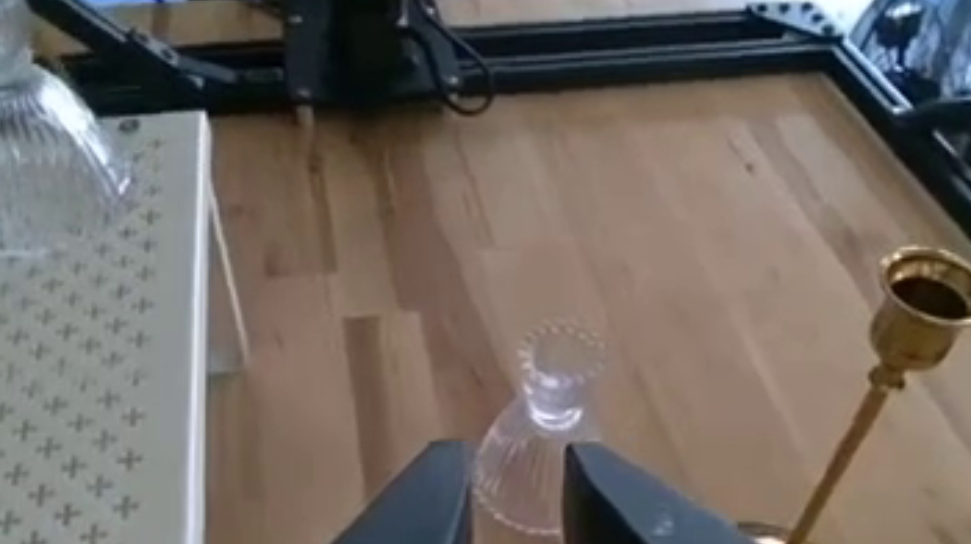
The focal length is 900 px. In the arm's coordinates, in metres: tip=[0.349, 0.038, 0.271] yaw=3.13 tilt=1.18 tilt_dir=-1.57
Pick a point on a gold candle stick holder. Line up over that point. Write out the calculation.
Gold candle stick holder: pixel (936, 287)
Where the gripper would land: below the image
Gap right in the image ≈ 0.137 m
Gap up in the image ≈ 0.143 m
Image right, in the arm's axes = (cos(yaw), sin(yaw)) = (cos(3.13), sin(3.13)) = (-1.000, 0.012)
Image up, in the arm's axes = (-sin(yaw), cos(yaw)) = (-0.012, -1.000)
Move = gap right * image right + gap up * image up = 0.137 * (-1.000, 0.012) + 0.143 * (-0.012, -1.000) = (-0.139, -0.141) m
New position = tip + move = (0.349, 0.038) + (-0.139, -0.141) = (0.210, -0.103) m
Length of the move = sqrt((-0.139)^2 + (-0.141)^2) = 0.198 m
Lined up already (within 0.02 m)? 0.198 >= 0.02, so no
